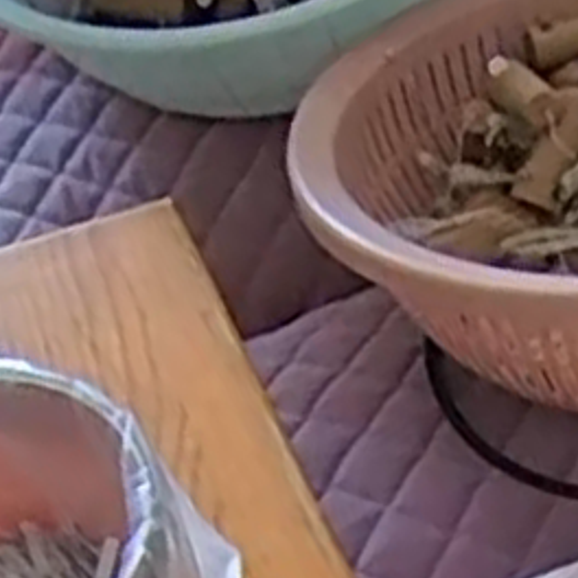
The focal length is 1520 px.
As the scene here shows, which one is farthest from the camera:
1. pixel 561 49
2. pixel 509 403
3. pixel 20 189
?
pixel 20 189

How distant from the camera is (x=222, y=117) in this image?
0.799 m

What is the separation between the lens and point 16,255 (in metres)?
0.616

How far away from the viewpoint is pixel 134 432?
429mm

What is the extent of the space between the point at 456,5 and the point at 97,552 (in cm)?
35.9

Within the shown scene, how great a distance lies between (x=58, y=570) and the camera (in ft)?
1.548

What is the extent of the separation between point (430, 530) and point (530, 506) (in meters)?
0.042

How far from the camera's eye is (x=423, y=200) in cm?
71.6

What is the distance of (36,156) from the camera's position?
81.7 centimetres

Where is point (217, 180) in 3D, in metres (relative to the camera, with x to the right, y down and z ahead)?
(-0.036, -0.055, 0.789)

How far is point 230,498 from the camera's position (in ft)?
1.705

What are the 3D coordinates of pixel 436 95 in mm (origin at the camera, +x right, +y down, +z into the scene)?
(69, -89, 718)

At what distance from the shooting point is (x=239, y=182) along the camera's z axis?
788mm

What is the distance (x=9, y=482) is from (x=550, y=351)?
0.666 ft

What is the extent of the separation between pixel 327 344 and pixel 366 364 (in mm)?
27

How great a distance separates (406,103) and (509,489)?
19.1 cm

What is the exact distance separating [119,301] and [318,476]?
116 millimetres

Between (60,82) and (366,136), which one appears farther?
(60,82)

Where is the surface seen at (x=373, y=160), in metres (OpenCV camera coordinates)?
(0.038, -0.057, 0.698)

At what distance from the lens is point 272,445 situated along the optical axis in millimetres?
536

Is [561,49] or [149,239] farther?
[561,49]

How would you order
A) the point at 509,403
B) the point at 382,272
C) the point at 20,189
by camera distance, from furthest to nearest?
1. the point at 20,189
2. the point at 509,403
3. the point at 382,272

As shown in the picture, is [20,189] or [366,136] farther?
[20,189]
